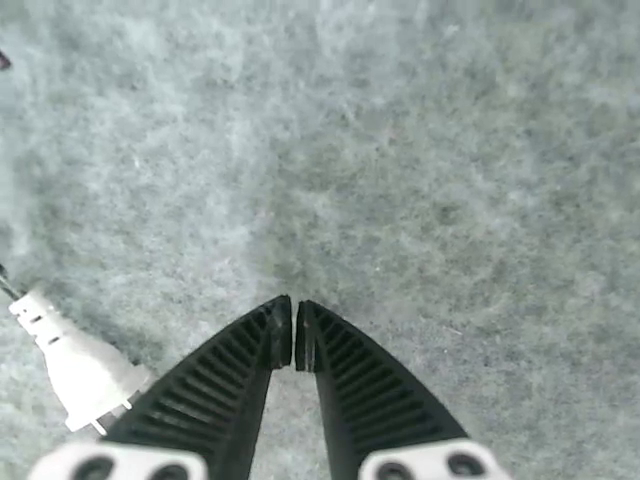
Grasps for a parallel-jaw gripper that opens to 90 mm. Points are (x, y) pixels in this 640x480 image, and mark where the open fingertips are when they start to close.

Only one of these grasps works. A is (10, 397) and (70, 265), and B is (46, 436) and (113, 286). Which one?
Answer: B

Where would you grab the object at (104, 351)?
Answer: [[41, 411], [114, 310]]

